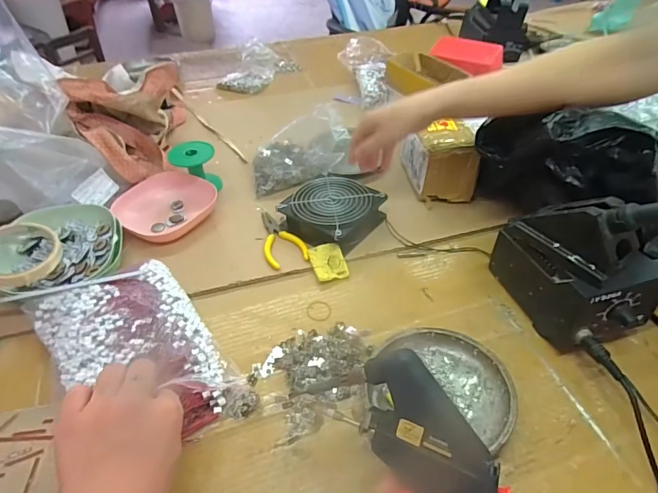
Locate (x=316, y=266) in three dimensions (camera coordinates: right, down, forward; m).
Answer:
(-0.017, 0.026, 0.550)

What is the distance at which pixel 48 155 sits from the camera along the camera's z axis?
1.886 feet

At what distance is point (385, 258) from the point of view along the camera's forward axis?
0.568 metres

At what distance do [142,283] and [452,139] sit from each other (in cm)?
45.5

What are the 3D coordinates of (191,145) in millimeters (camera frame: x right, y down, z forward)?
(-220, -161, 671)

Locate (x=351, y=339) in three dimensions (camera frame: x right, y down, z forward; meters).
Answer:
(0.026, 0.105, 0.472)

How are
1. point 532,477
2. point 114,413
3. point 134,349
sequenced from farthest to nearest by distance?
point 134,349
point 532,477
point 114,413

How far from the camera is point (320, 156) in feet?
2.293

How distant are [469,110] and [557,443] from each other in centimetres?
37.3

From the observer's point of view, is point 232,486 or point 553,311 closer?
point 232,486

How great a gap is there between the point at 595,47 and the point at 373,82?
1.540ft

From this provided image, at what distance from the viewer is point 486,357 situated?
1.429 feet

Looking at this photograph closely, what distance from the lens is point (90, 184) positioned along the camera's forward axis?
61.6cm

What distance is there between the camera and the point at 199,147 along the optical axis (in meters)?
0.669

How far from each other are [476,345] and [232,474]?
27.3 centimetres

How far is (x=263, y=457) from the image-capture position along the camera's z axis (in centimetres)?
39.1

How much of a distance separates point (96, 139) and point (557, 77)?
0.633m

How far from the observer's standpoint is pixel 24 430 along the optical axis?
407 mm

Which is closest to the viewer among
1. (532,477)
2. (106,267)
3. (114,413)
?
(114,413)

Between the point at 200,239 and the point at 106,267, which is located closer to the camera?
the point at 106,267

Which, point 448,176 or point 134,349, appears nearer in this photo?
point 134,349

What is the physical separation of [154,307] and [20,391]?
0.570 feet

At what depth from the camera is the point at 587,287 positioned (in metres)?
0.406
